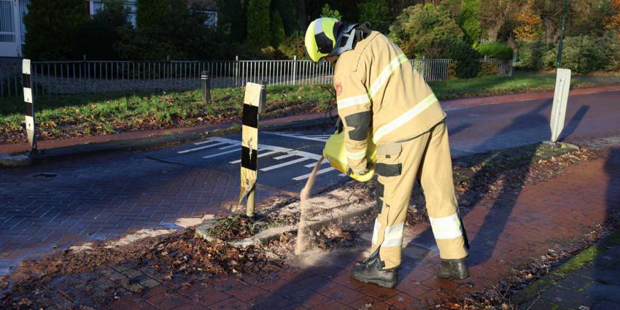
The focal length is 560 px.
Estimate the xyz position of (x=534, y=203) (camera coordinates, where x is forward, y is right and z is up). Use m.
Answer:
(6.18, 2.46, -0.53)

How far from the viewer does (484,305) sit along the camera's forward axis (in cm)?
366

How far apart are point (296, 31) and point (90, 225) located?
75.7 ft

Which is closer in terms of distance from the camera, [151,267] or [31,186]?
[151,267]

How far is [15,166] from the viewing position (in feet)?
23.9

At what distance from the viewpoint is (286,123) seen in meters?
11.1

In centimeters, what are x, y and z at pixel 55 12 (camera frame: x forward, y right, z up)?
(1933, -874, 489)

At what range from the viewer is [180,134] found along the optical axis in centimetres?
953

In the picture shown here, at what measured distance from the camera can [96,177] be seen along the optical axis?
687cm

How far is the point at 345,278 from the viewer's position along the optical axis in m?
4.09

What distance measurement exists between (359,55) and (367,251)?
1.75 meters

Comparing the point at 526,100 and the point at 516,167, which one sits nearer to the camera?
the point at 516,167

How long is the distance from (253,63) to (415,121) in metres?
15.7

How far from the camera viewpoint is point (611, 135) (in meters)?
11.0

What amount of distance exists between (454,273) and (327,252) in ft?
3.43

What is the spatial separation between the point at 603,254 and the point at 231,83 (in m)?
14.3

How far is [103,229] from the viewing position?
16.3ft

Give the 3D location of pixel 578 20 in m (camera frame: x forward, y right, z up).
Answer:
(33.25, 15.89, 7.98)

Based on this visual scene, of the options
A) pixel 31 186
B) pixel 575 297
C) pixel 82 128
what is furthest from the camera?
pixel 82 128

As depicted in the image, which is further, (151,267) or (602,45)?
(602,45)

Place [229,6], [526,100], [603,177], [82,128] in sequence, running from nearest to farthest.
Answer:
[603,177] → [82,128] → [526,100] → [229,6]

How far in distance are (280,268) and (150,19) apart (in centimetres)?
1867

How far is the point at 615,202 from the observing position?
20.8 ft
